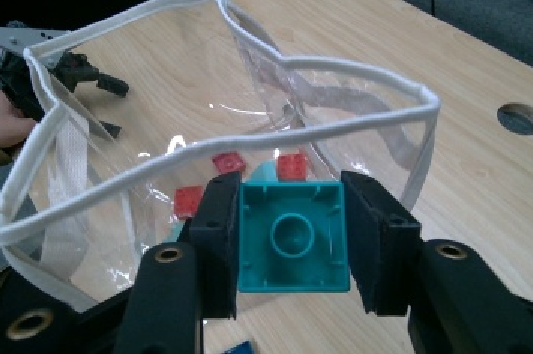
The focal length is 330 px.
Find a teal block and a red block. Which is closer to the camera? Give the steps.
Teal block: pixel (293, 251), depth: about 9.2 cm
Red block: pixel (292, 162), depth: about 36.2 cm
Comparison: 9.2 < 36.2
Closer: teal block
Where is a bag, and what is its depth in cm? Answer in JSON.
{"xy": [231, 101], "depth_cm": 44.4}
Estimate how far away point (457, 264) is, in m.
0.063
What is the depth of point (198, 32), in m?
0.523
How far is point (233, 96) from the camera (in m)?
0.448
